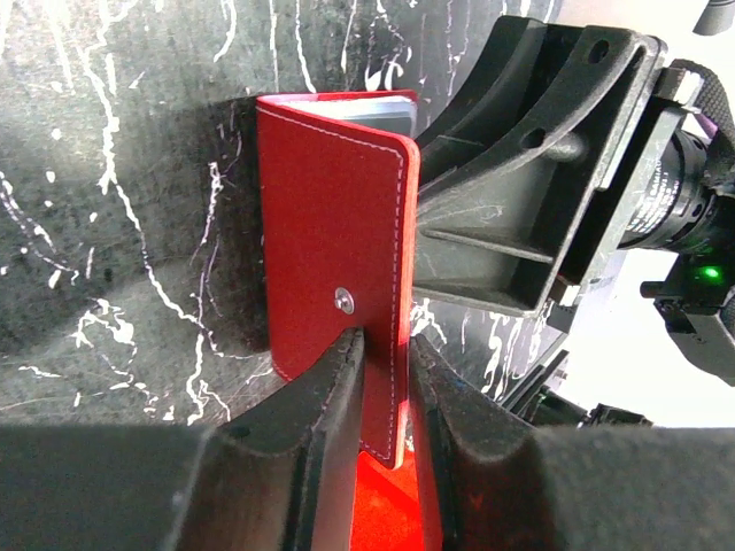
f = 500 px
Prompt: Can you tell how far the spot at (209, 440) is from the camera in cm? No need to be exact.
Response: 4 cm.

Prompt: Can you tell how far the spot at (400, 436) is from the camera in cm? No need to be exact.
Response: 15 cm.

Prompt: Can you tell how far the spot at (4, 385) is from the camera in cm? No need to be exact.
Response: 14 cm.

